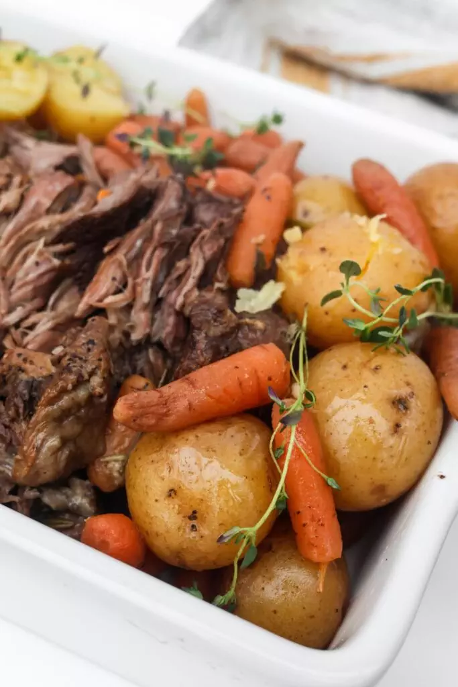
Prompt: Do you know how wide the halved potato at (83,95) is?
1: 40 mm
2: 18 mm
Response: 1

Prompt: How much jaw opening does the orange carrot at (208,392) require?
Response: 15 mm

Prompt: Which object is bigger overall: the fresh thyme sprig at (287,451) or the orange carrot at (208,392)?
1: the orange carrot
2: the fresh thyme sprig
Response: 2

